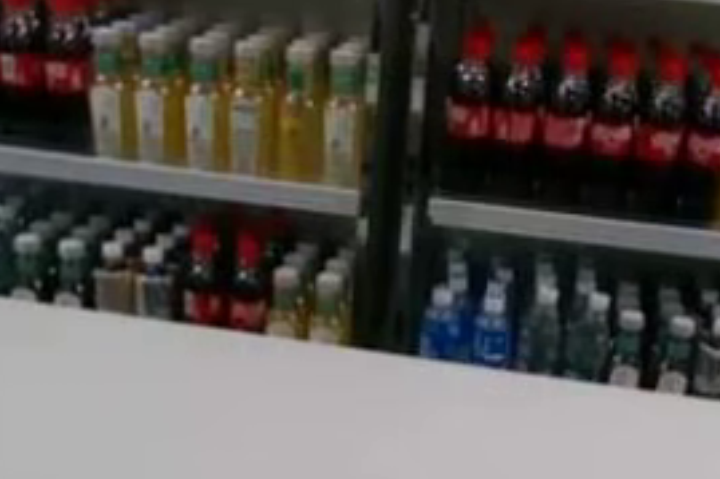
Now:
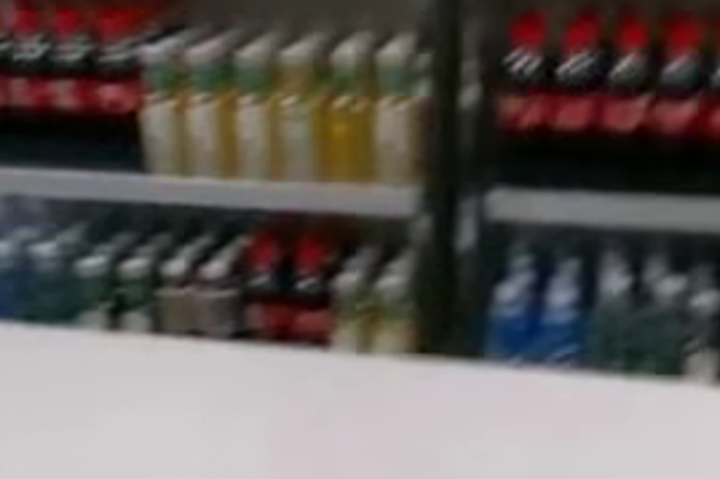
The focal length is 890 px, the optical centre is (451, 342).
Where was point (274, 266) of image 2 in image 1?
[213, 255]
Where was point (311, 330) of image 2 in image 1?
[249, 320]
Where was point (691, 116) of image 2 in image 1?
[629, 139]
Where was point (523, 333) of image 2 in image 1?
[456, 337]
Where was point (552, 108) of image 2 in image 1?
[497, 121]
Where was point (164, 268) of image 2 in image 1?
[101, 251]
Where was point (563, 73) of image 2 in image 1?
[510, 88]
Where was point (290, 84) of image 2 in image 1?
[243, 76]
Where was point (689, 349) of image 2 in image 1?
[614, 362]
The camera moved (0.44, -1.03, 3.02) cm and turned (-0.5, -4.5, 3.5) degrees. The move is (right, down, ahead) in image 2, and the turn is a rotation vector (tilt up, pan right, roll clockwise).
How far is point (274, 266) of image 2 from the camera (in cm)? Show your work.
Match in image 1: (213, 255)
Lens distortion: small
Corrected for the turn = (213, 255) rotated by (0.5, 4.5, -3.5) degrees = (281, 261)
Shift in x = 281 - 274 = 7 px, too small to triangulate
Depth by eye: about 141.9 cm
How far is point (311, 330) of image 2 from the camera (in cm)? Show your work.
Match in image 1: (249, 320)
Lens distortion: small
Corrected for the turn = (249, 320) rotated by (0.5, 4.5, -3.5) degrees = (320, 323)
Shift in x = 320 - 311 = 9 px, too small to triangulate
Depth by eye: about 142.6 cm
